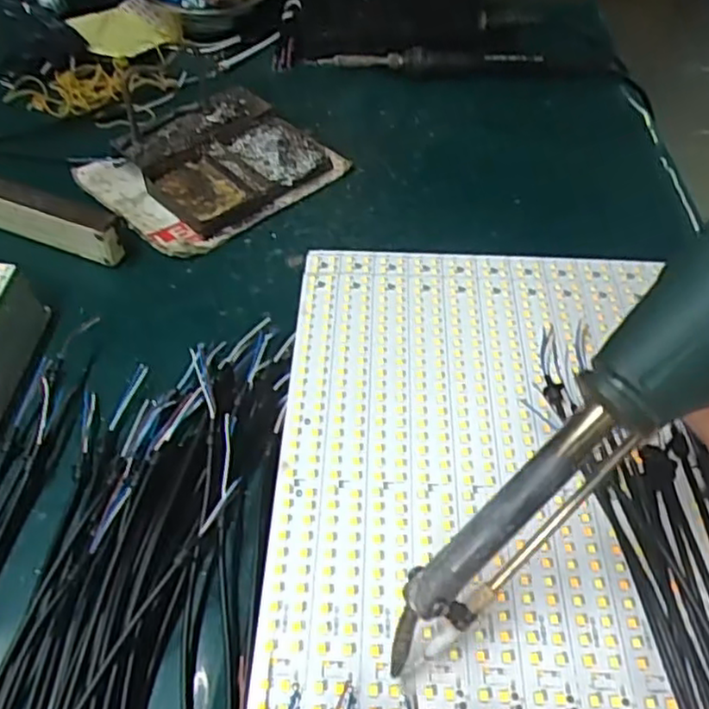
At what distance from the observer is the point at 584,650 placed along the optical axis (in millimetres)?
235

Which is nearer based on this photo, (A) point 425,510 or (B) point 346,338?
(A) point 425,510

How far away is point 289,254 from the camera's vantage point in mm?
420

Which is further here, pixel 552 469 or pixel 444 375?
pixel 444 375

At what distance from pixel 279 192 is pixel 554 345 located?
21.2 centimetres

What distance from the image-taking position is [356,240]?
43.4 cm

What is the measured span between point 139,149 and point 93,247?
0.084 metres

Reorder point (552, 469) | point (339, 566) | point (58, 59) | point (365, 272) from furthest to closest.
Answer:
point (58, 59) > point (365, 272) > point (339, 566) > point (552, 469)

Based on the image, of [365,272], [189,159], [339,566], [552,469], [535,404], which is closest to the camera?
[552,469]

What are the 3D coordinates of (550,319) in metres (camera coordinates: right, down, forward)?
(0.097, -0.017, 0.337)

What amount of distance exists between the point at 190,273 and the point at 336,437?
17.0cm

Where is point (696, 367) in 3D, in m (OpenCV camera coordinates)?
(0.097, 0.004, 0.193)

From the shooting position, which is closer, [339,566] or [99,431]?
[339,566]

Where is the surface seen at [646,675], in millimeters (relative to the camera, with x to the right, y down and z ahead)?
(98, 108, 230)

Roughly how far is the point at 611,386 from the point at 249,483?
17.5 cm

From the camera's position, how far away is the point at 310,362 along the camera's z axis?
1.046ft

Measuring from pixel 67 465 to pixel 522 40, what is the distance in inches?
18.17

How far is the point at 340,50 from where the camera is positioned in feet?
1.775

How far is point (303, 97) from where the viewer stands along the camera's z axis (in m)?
0.528

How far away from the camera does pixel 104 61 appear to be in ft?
1.702

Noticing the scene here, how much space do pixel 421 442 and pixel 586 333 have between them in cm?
10.4

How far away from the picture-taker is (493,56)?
541 millimetres

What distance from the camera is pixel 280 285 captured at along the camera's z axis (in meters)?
0.404
